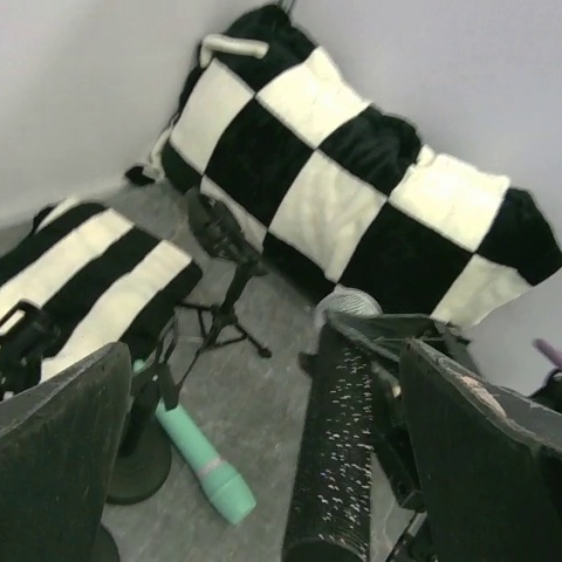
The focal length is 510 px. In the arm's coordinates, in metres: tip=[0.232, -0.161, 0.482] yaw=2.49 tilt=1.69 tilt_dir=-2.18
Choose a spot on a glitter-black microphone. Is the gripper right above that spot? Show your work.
Glitter-black microphone: at (328, 527)
Where the gripper would land: below the picture
Gap right in the picture ≈ 0.063 m
Gap up in the picture ≈ -0.010 m, ignoring height (the point only appears above the landing spot because of the viewpoint)
Picture right, in the arm's axes = (cos(yaw), sin(yaw)) = (cos(2.49), sin(2.49)) = (-0.795, 0.606)
Picture up, in the arm's axes = (-sin(yaw), cos(yaw)) = (-0.606, -0.795)
Move = gap right × picture right + gap up × picture up = 0.063 × (-0.795, 0.606) + (-0.010) × (-0.606, -0.795) = (-0.044, 0.046) m
Goal = tip + move = (0.232, -0.161) + (-0.044, 0.046) = (0.188, -0.115) m
Length of the move = √((-0.044)² + 0.046²) = 0.064 m
Lined up (within 0.02 m)? 0.064 ≥ 0.02, so no
